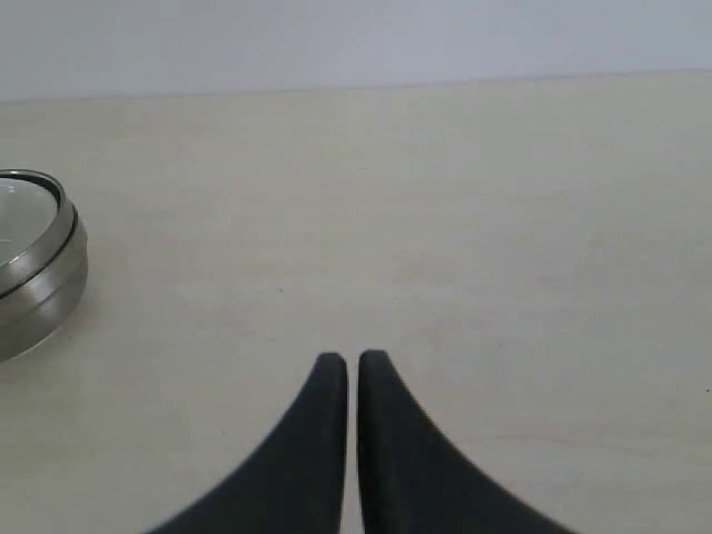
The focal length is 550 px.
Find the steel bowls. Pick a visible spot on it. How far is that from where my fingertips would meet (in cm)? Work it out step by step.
Where the fingertips would meet: pixel (351, 390), depth ≈ 12.0 cm
Steel bowls: pixel (45, 285), depth ≈ 33.1 cm
Ahead = object depth - fingertip depth = 33.1 - 12.0 = 21.1 cm
Right of the fingertips ≈ -18.4 cm
Down from the fingertips ≈ -0.8 cm
Distance = √(ahead² + right² + down²) = √(21.1² + (-18.4)² + (-0.8)²) = 28.0 cm
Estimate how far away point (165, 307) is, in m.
0.38
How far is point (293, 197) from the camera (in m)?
0.48
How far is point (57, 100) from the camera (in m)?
0.71
